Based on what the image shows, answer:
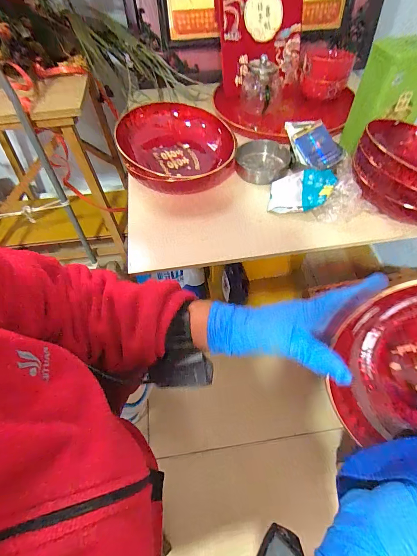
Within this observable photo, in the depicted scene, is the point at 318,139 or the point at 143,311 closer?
the point at 143,311

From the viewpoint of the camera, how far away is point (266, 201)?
1.691 ft

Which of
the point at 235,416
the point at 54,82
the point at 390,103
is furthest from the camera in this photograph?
the point at 235,416

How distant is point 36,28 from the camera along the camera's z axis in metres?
0.65

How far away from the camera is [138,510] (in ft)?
0.80

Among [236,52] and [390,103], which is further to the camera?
[236,52]

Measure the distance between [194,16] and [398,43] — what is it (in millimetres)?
458

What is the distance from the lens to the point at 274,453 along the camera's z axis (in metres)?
0.77

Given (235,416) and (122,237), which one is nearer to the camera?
(235,416)

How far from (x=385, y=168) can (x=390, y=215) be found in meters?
0.08

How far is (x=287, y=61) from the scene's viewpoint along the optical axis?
0.70 meters

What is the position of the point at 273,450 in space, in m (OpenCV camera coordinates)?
(0.164, 0.439, 0.770)

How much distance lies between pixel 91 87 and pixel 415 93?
27.91 inches

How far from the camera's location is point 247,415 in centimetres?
83.0

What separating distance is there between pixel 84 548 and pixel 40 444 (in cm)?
7.1

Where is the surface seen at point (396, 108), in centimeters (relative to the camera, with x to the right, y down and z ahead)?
(31.0, -28.1, 50.0)

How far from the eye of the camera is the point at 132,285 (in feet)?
1.21

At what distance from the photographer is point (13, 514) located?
18.2cm

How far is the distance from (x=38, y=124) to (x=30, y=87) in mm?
103

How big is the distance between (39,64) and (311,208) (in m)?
0.68

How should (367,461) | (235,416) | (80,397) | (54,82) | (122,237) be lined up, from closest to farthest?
(80,397) < (367,461) < (54,82) < (235,416) < (122,237)

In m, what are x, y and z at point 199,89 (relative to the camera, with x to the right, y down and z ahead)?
(-0.022, -0.460, 0.740)

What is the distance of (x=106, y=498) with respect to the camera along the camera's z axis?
218mm
